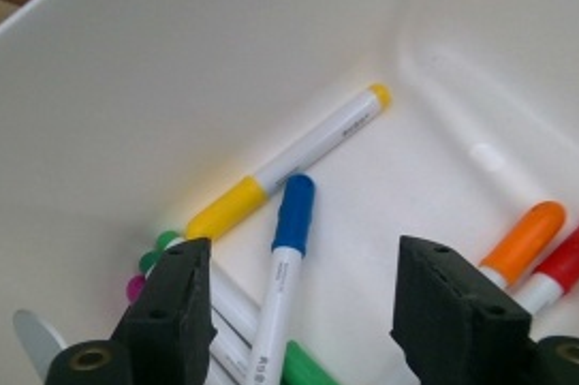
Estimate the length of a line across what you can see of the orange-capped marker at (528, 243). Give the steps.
Real span ≈ 1.7 cm
Edges: (513, 229), (539, 254)
Span in pixels = √((539 − 513)² + (254 − 229)²) = 36 px
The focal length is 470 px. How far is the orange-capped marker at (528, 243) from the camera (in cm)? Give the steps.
Depth = focal length × real span ÷ span in pixels = 470 × 1.7 ÷ 36 = 22.2 cm
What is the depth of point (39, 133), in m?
0.16
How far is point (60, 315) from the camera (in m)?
0.18
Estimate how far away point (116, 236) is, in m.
0.23
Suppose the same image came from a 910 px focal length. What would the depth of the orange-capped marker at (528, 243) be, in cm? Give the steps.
Depth = focal length × real span ÷ span in pixels = 910 × 1.7 ÷ 36 = 43.0 cm
